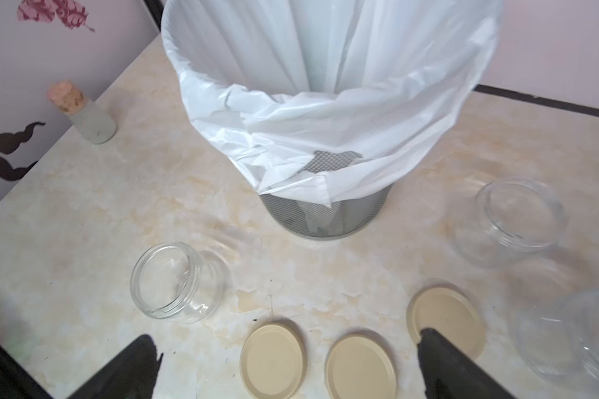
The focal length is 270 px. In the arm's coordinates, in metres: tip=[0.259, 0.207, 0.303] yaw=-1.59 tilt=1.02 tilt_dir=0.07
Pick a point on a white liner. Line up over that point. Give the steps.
White liner: at (328, 67)
Spot straight below the gripper: (321, 366)
Error right in the image: about 0.035 m
Error up in the image: about 0.330 m
Image right, in the arm's axes = (cos(yaw), sin(yaw)) = (cos(-1.59), sin(-1.59)) = (-0.019, -1.000)
Image up, in the arm's axes = (-sin(yaw), cos(yaw)) = (1.000, -0.019)
Move = error right * image right + error up * image up = 0.035 * (-0.019, -1.000) + 0.330 * (1.000, -0.019) = (0.329, -0.041) m
Goal = tip + move = (0.259, 0.207) + (0.329, -0.041) = (0.588, 0.166) m
Distance to move = sqrt(0.329^2 + (-0.041)^2) = 0.332 m
Lined up before the move (within 0.02 m)? 0.332 >= 0.02, so no
